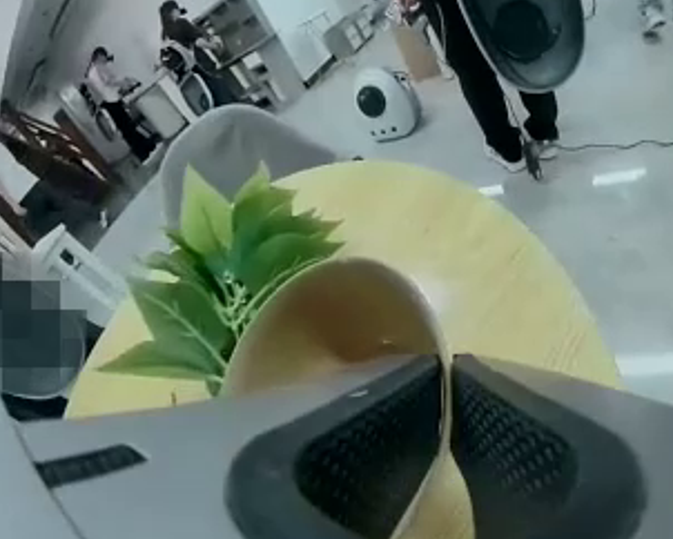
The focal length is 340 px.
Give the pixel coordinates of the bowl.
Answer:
(324,317)

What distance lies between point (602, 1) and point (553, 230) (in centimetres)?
247.6

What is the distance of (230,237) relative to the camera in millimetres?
260

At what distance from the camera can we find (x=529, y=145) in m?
1.10

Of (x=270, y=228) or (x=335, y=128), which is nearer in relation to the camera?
(x=270, y=228)

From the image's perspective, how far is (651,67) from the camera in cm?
97.1

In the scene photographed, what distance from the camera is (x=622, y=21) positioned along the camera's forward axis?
127.5 cm

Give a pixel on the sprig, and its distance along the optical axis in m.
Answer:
(221, 259), 0.261 m

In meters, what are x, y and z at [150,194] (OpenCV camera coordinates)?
(-1.869, -0.651, 3.320)

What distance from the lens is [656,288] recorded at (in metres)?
0.66

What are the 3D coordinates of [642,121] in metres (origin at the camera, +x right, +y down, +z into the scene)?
(1.221, -0.565, 0.891)

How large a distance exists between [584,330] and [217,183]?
2.438 feet

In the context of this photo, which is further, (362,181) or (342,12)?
(342,12)

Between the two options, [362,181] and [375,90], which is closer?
[362,181]

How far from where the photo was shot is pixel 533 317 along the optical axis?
167mm

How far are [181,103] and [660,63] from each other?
494.0 centimetres

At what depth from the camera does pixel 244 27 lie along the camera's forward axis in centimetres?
312.7

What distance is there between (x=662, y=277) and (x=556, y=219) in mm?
411

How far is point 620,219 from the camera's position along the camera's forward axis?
0.81 meters
